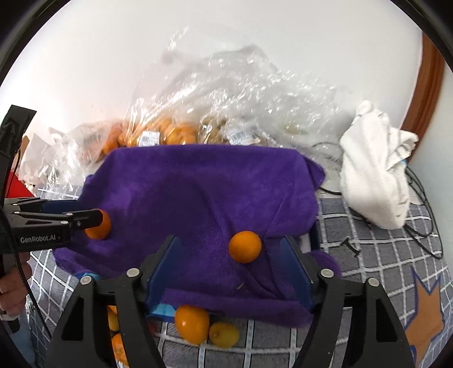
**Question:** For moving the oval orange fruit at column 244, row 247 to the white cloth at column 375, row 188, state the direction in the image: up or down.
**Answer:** Up.

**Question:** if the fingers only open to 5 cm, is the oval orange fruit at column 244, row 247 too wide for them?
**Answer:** No.

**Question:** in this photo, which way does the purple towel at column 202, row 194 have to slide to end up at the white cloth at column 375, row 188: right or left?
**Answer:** Right.

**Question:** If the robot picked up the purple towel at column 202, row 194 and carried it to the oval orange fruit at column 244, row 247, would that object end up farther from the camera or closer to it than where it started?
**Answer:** Closer.

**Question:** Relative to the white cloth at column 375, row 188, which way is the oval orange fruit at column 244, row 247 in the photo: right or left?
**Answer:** Left.

